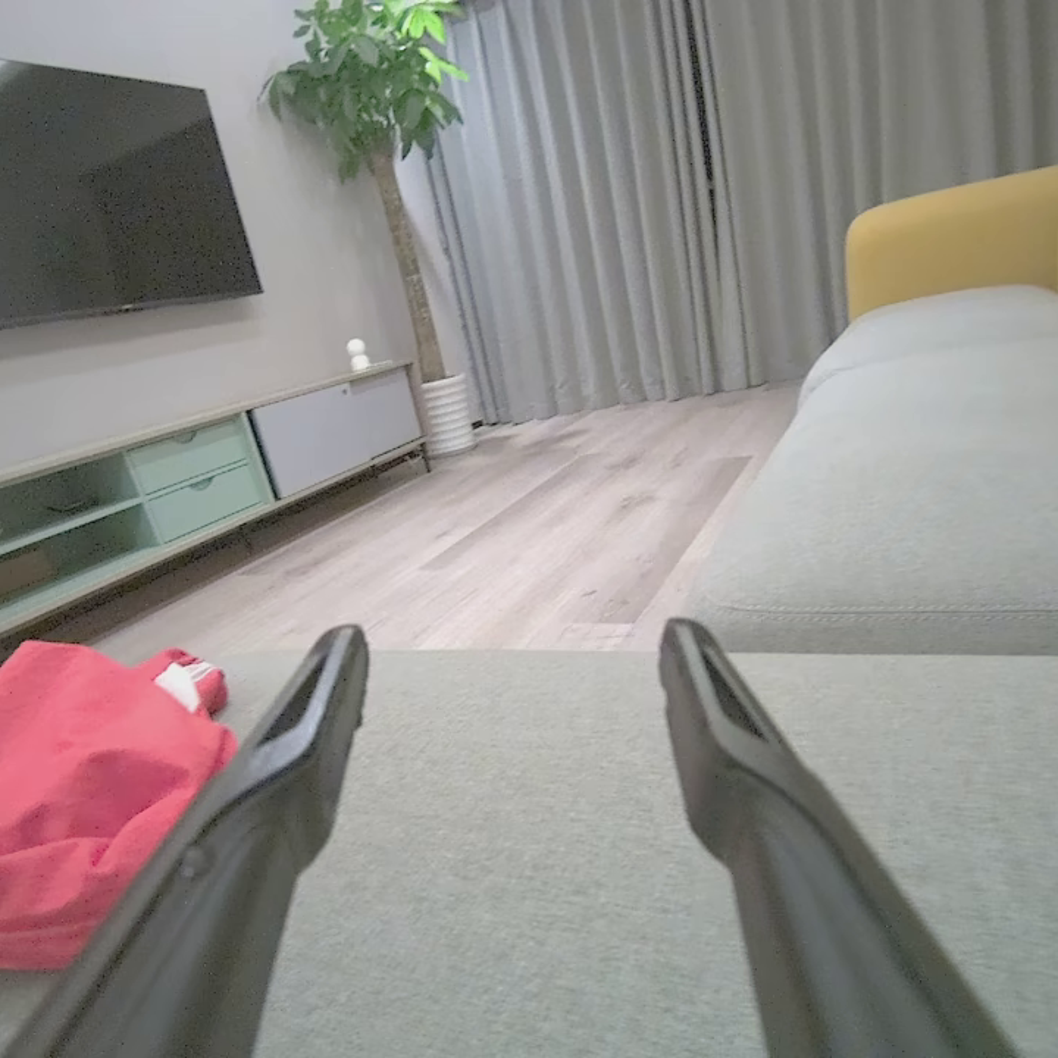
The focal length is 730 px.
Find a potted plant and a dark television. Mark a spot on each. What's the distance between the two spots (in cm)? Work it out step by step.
Potted plant: pixel (362, 90), depth: about 287.0 cm
Dark television: pixel (49, 185), depth: about 207.9 cm
Difference across the image: about 111.9 cm
Depth difference = 287.0 - 207.9 = 79.1 cm
Distance = sqrt(difference across the image^2 + depth difference^2) = sqrt(111.9^2 + 79.1^2) = 137.0 cm
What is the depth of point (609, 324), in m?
3.692
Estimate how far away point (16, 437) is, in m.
2.090
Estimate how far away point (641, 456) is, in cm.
261.7
